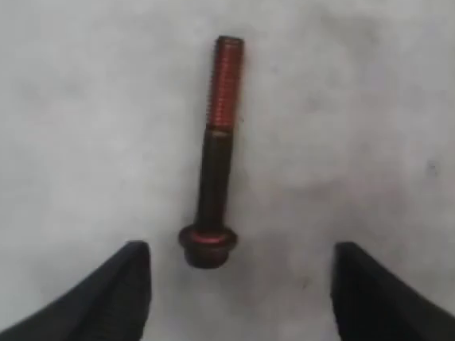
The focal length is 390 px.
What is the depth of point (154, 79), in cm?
12.7
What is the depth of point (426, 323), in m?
0.075
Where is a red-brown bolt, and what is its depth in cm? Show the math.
Location: (214, 147)
Endpoints: (206, 268), (215, 45)
Apparent size = sqrt((215 - 206)^2 + (268 - 45)^2) = 223 px
Physical size: about 7.4 cm
Depth = focal length * physical size / apparent size = 390 * 7.4 / 223 = 12.9 cm
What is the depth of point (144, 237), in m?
0.145
